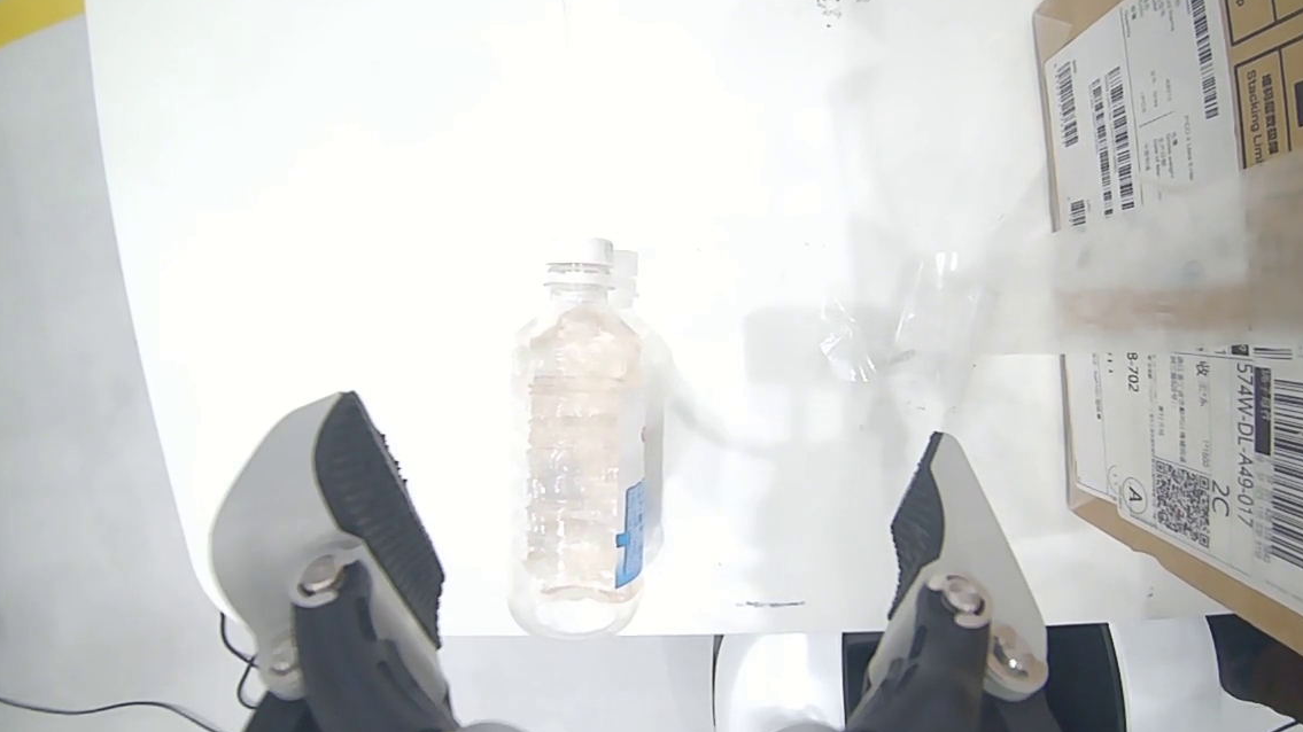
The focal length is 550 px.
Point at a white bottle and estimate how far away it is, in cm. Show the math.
Pixel: (579, 361)
Endpoints: (576, 636), (581, 242)
Size in pixels = sqrt((581 - 576)^2 + (636 - 242)^2) = 394 px
Actual size ≈ 17.8 cm
Distance = focal length * actual size / size in pixels = 550 * 17.8 / 394 = 24.8 cm
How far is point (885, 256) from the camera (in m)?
0.261
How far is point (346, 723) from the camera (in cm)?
6.7
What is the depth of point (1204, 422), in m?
0.180
